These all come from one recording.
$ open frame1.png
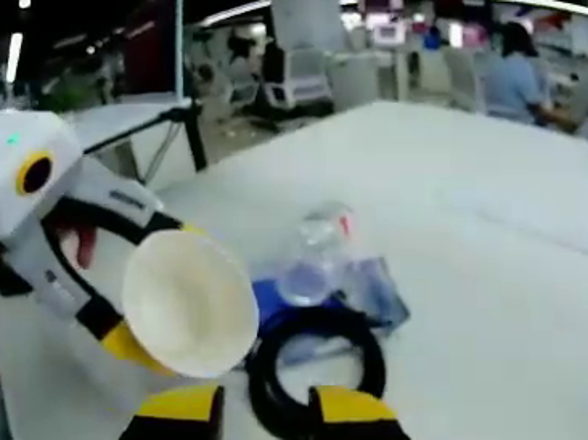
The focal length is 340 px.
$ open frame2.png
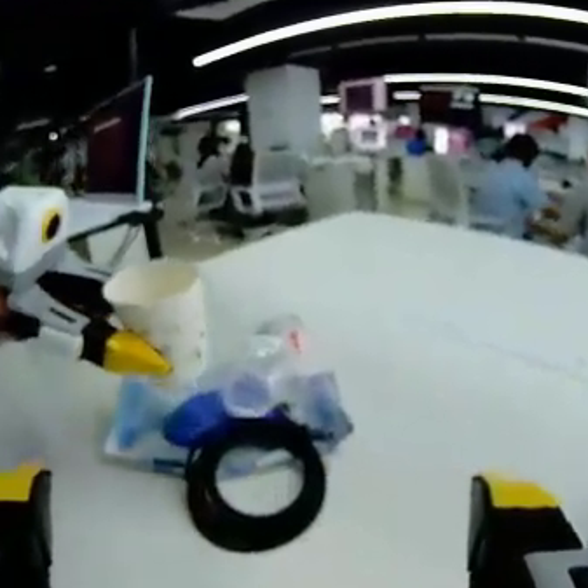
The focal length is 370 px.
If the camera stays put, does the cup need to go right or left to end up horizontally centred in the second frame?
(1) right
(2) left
(1) right
